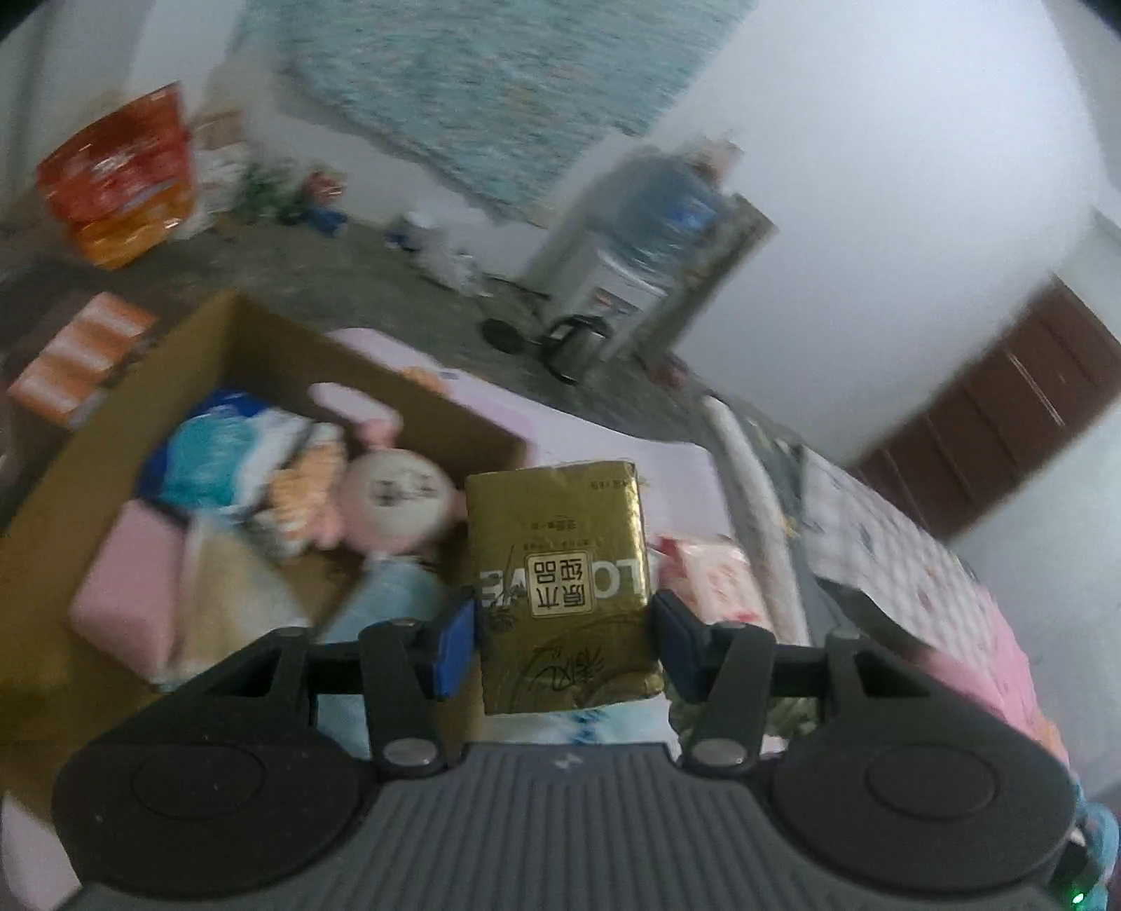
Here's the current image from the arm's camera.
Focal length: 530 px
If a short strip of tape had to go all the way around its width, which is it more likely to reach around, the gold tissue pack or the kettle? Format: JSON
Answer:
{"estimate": "the gold tissue pack"}
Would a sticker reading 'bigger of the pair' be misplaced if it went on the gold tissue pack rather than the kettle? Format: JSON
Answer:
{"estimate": "yes"}
